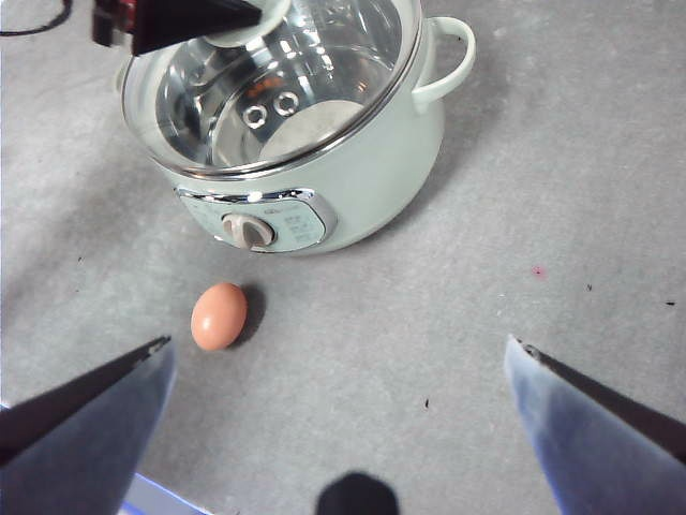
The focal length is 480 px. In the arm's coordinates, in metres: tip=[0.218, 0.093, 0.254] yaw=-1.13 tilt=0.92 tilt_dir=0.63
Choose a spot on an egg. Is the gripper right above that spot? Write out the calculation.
Egg: pixel (220, 315)
Where the gripper would land: (432, 463)
Error right in the picture ≈ -0.160 m
Error up in the picture ≈ 0.110 m
Picture right, in the arm's axes = (cos(yaw), sin(yaw)) = (cos(-1.13), sin(-1.13)) = (0.427, -0.904)
Picture up, in the arm's axes = (-sin(yaw), cos(yaw)) = (0.904, 0.427)
Move = error right · picture right + error up · picture up = -0.160 · (0.427, -0.904) + 0.110 · (0.904, 0.427) = (0.031, 0.192) m
Target = tip + move = (0.218, 0.093) + (0.031, 0.192) = (0.249, 0.285) m
Length of the move = √(0.031² + 0.192²) = 0.194 m
Lined up (within 0.02 m)? 0.194 ≥ 0.02, so no
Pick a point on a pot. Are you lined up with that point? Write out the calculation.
Pot: pixel (375, 161)
Where the gripper would land: (432, 463)
Error right in the picture ≈ -0.015 m
Error up in the picture ≈ 0.183 m
Picture right, in the arm's axes = (cos(yaw), sin(yaw)) = (cos(-1.13), sin(-1.13)) = (0.427, -0.904)
Picture up, in the arm's axes = (-sin(yaw), cos(yaw)) = (0.904, 0.427)
Move = error right · picture right + error up · picture up = -0.015 · (0.427, -0.904) + 0.183 · (0.904, 0.427) = (0.159, 0.092) m
Target = tip + move = (0.218, 0.093) + (0.159, 0.092) = (0.377, 0.185) m
Length of the move = √(0.159² + 0.092²) = 0.184 m
Lined up (within 0.02 m)? 0.184 ≥ 0.02, so no
